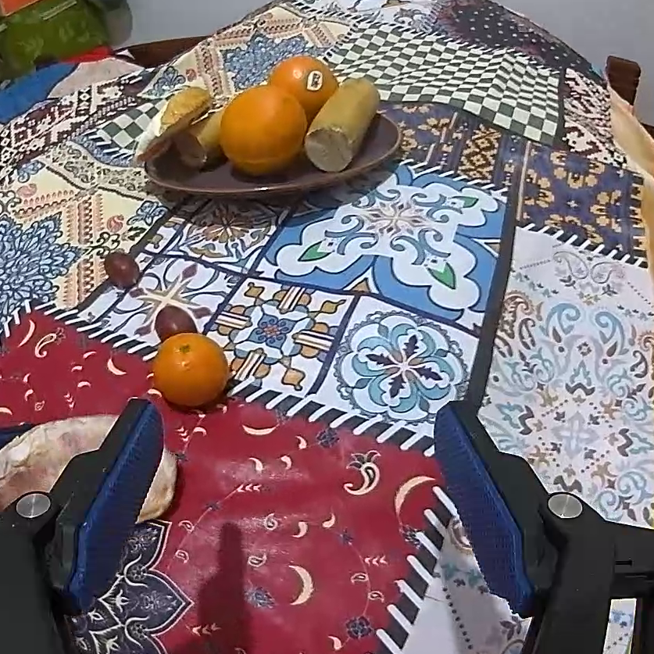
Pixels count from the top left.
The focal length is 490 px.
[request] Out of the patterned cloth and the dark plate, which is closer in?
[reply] the patterned cloth
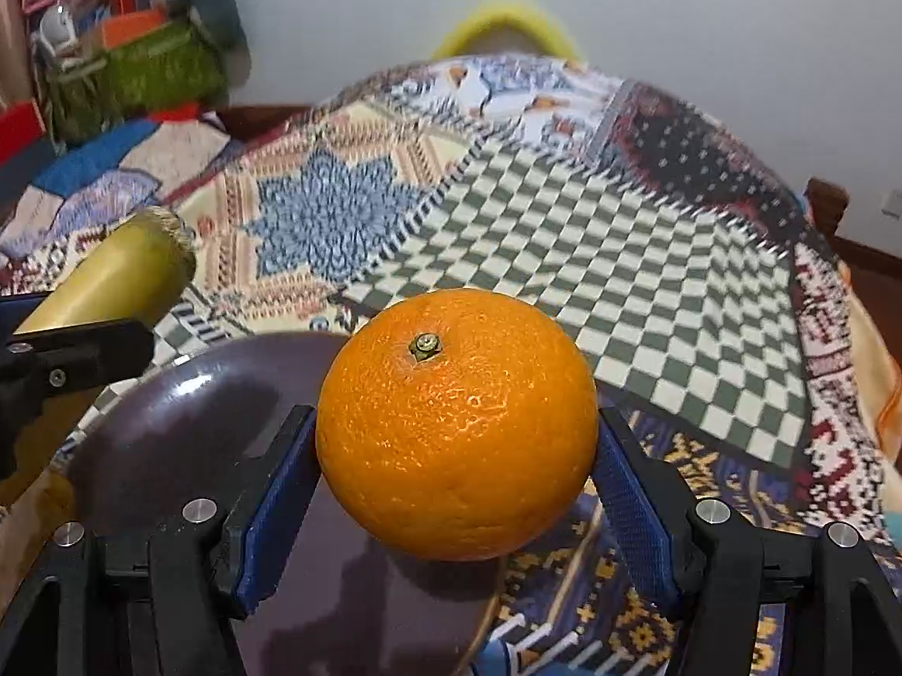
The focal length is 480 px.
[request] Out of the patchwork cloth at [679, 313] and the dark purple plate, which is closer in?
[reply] the dark purple plate
